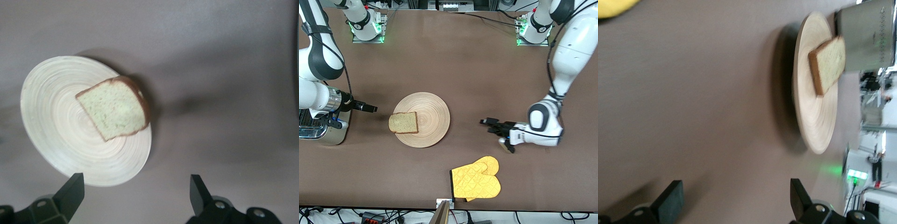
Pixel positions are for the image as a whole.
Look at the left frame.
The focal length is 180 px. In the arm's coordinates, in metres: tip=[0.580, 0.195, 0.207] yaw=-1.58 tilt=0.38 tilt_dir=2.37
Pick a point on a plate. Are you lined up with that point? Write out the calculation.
Plate: pixel (61, 117)
Going straight down, the gripper lands at: (172, 103)
Error right in the image ~ -0.257 m
Error up in the image ~ -0.050 m
Image right, in the arm's axes = (cos(yaw), sin(yaw)) = (cos(-1.58), sin(-1.58)) = (-0.009, -1.000)
Image up, in the arm's axes = (-sin(yaw), cos(yaw)) = (1.000, -0.009)
Move = error right * image right + error up * image up = -0.257 * (-0.009, -1.000) + (-0.050) * (1.000, -0.009) = (-0.048, 0.257) m
Target = tip + move = (0.580, 0.195) + (-0.048, 0.257) = (0.532, 0.452) m
Length of the move = sqrt((-0.048)**2 + 0.257**2) = 0.261 m
Lined up (within 0.02 m)? 0.261 >= 0.02, so no
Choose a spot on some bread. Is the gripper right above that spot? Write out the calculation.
Bread: pixel (114, 109)
Going straight down, the gripper lands at: (172, 103)
Error right in the image ~ -0.103 m
Error up in the image ~ -0.007 m
Image right, in the arm's axes = (cos(yaw), sin(yaw)) = (cos(-1.58), sin(-1.58)) = (-0.009, -1.000)
Image up, in the arm's axes = (-sin(yaw), cos(yaw)) = (1.000, -0.009)
Move = error right * image right + error up * image up = -0.103 * (-0.009, -1.000) + (-0.007) * (1.000, -0.009) = (-0.006, 0.103) m
Target = tip + move = (0.580, 0.195) + (-0.006, 0.103) = (0.574, 0.298) m
Length of the move = sqrt((-0.006)**2 + 0.103**2) = 0.103 m
Lined up (within 0.02 m)? 0.103 >= 0.02, so no
